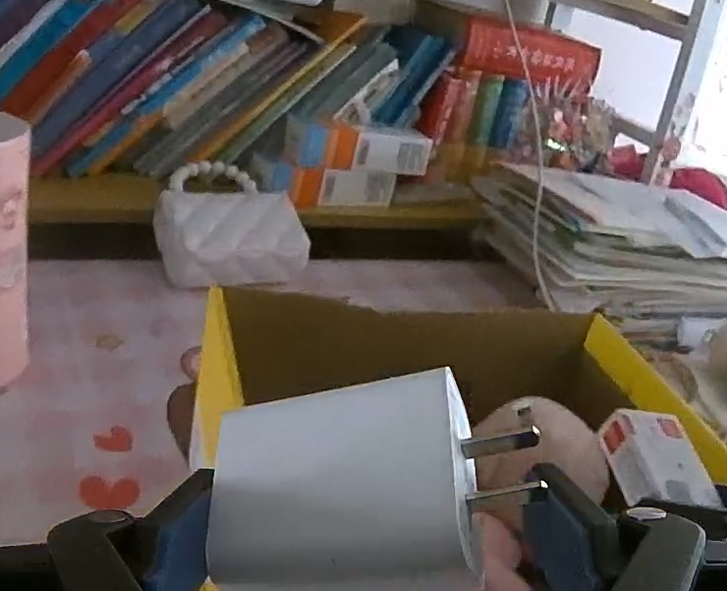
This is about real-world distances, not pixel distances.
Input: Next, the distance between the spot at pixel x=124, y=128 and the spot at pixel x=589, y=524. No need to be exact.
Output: Around 26 inches
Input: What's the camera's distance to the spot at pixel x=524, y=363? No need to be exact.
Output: Around 17 inches
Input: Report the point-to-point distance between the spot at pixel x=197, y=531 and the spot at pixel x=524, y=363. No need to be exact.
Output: Around 14 inches
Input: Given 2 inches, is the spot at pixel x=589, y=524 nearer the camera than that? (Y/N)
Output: N
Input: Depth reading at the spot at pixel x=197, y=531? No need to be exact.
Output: Around 5 inches
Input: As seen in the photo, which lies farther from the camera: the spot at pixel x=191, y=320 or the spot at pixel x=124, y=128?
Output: The spot at pixel x=124, y=128
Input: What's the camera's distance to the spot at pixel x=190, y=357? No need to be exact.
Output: Around 20 inches
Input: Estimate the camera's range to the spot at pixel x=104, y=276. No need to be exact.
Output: Around 24 inches
